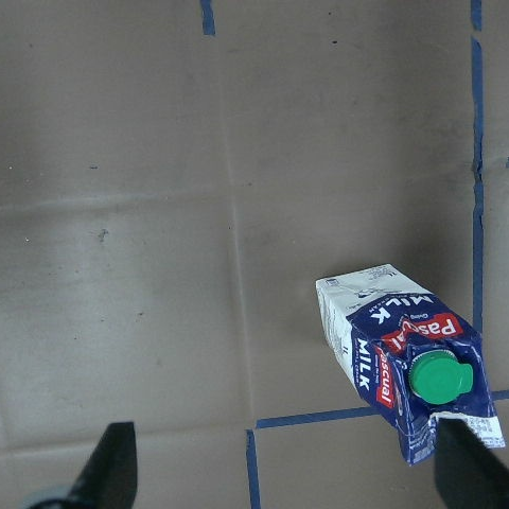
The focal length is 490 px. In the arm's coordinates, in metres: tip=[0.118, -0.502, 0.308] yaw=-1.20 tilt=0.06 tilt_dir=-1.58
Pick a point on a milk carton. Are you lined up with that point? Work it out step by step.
Milk carton: at (372, 329)
Where the gripper would land: (241, 272)
Gap right in the image ≈ 0.083 m
Gap up in the image ≈ -0.019 m
Image right, in the arm's axes = (cos(yaw), sin(yaw)) = (cos(-1.20), sin(-1.20)) = (0.362, -0.932)
Image up, in the arm's axes = (-sin(yaw), cos(yaw)) = (0.932, 0.362)
Move = gap right · image right + gap up · image up = 0.083 · (0.362, -0.932) + (-0.019) · (0.932, 0.362) = (0.012, -0.084) m
New position = tip + move = (0.118, -0.502) + (0.012, -0.084) = (0.130, -0.586) m
Length of the move = √(0.012² + (-0.084)²) = 0.085 m
Lined up (within 0.02 m)? 0.085 ≥ 0.02, so no
